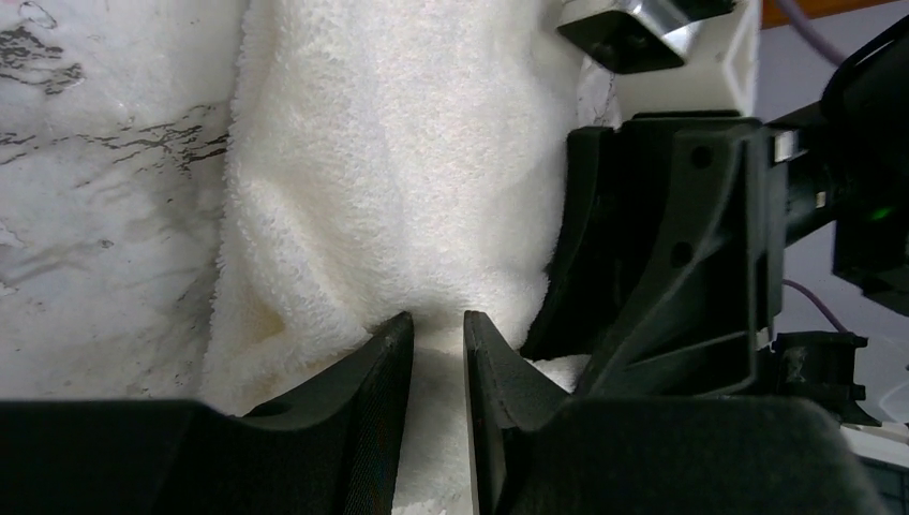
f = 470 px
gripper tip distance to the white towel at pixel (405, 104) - 6.8 centimeters.
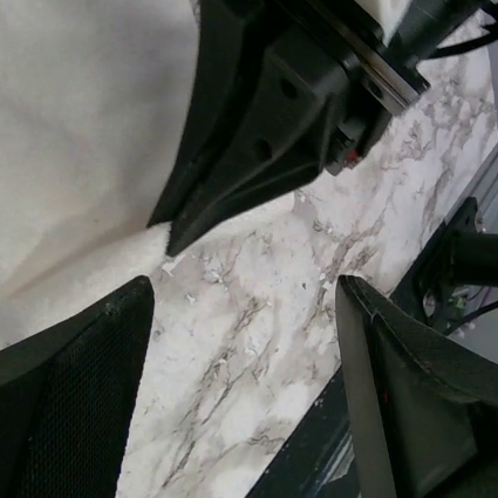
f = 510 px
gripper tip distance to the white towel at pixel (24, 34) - 15.0 centimeters.
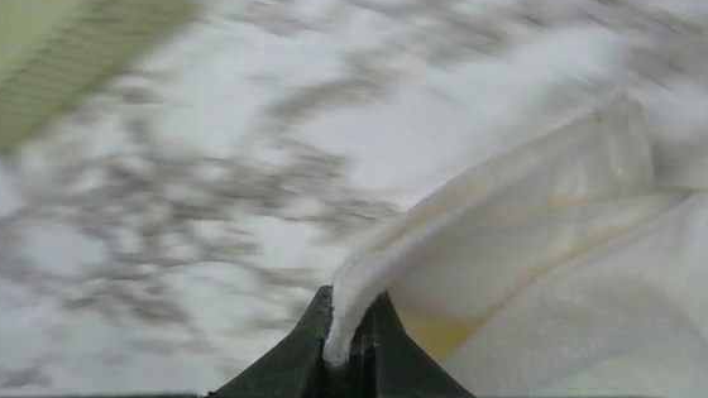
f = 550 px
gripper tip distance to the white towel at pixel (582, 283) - 17.5 centimeters.
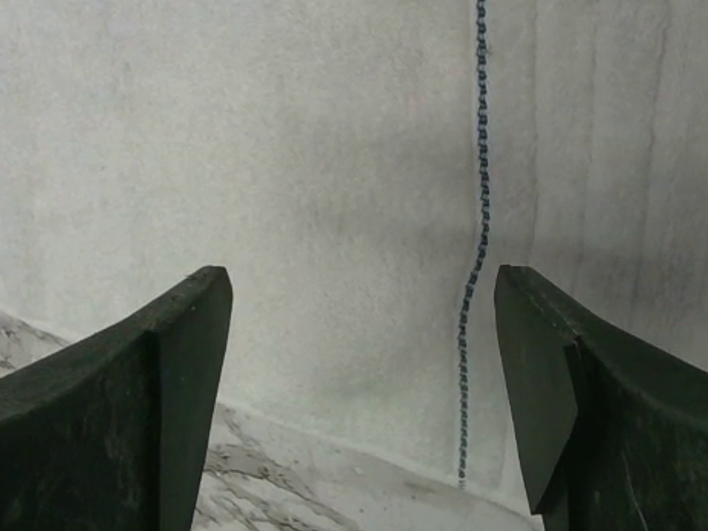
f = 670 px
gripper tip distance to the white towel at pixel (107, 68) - 13.9 centimeters.
